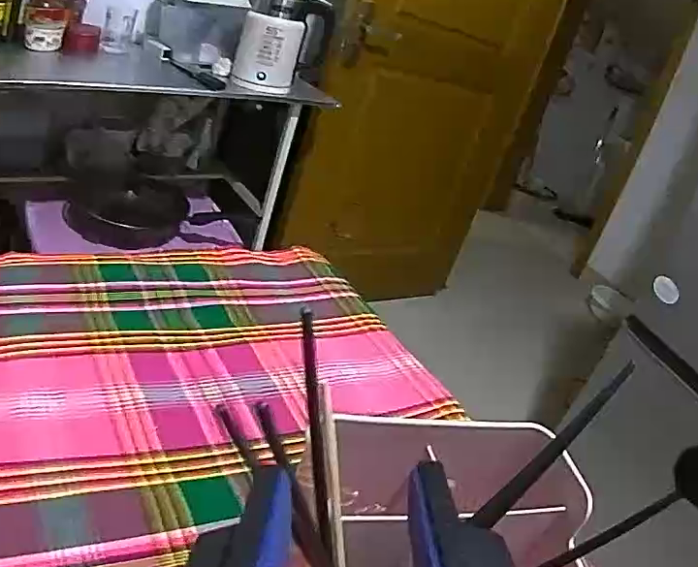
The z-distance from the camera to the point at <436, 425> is 0.297 meters.
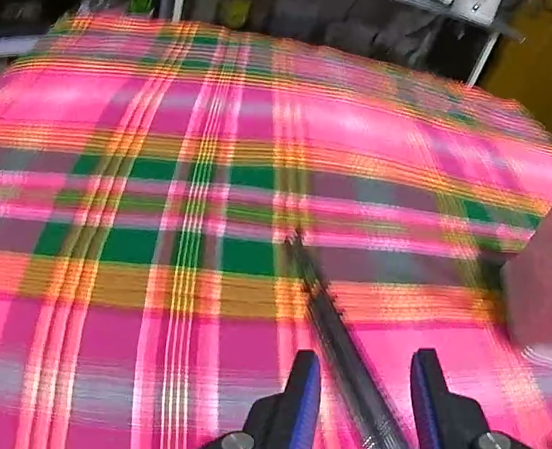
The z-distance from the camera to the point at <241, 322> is 0.231 meters.
